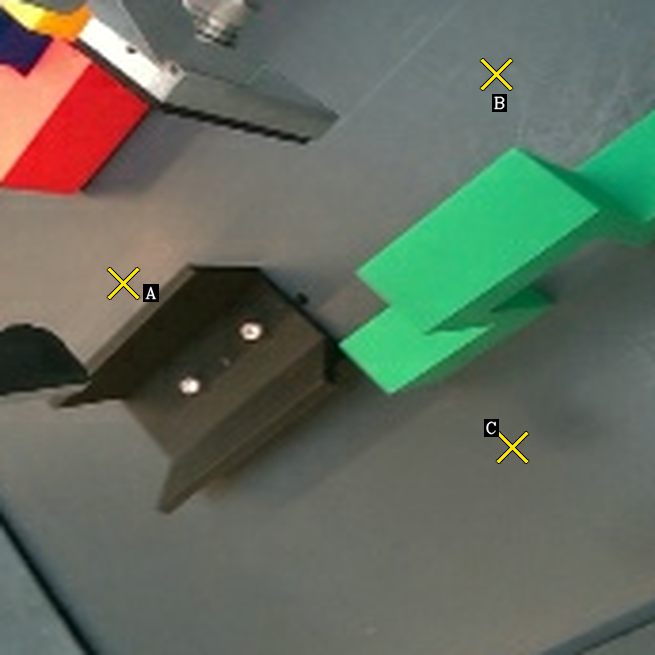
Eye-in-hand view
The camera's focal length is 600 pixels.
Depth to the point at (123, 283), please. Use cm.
40.2
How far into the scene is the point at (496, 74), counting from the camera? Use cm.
29.2
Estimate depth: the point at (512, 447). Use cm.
30.6
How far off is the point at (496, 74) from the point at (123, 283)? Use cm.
22.3
